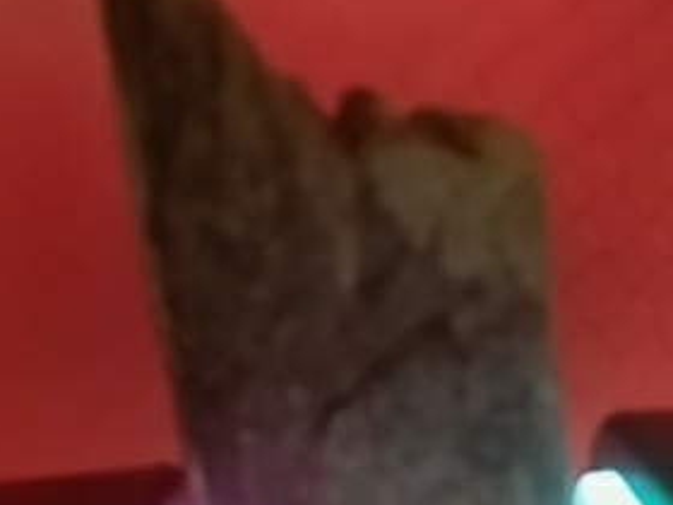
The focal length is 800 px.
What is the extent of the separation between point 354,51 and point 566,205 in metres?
0.038

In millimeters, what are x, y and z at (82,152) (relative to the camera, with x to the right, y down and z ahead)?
(-32, -13, 102)

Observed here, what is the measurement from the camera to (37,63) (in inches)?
3.83

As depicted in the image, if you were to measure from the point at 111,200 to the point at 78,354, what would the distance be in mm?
23

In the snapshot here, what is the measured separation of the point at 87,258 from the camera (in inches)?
4.23

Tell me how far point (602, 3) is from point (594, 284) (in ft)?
0.136

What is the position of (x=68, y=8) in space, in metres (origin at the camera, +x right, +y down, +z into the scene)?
(-0.032, -0.029, 0.095)

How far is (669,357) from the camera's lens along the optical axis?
12.5 centimetres

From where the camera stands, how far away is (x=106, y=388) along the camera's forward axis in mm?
114

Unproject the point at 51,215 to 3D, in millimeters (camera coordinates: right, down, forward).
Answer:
(-37, -5, 105)

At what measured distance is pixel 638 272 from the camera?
0.119 metres

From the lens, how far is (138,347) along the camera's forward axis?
0.113 meters

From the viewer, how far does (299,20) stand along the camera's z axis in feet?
0.324

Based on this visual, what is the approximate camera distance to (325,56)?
0.101 m

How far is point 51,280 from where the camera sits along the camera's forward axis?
108mm
